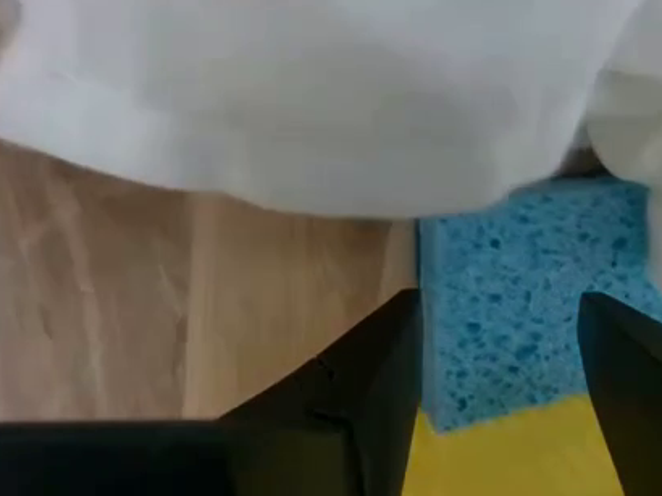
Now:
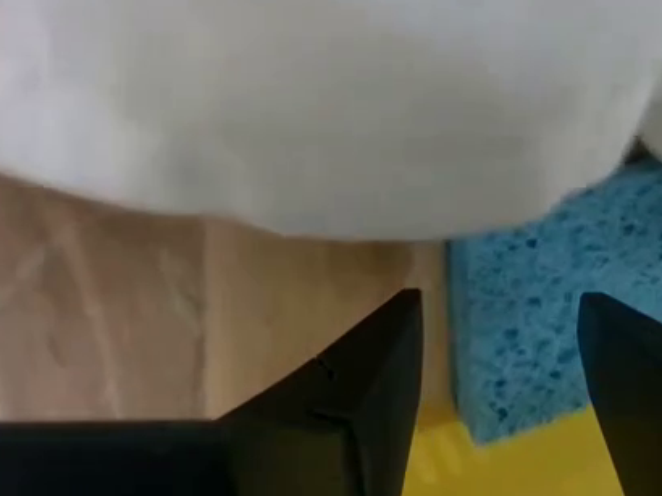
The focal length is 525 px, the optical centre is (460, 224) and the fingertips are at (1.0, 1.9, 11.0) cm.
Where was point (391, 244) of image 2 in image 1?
[366, 223]
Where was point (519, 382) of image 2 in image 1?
[478, 374]
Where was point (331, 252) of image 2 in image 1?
[309, 229]
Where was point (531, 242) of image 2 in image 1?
[494, 242]
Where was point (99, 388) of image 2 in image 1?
[83, 363]
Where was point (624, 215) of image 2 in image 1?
[579, 223]
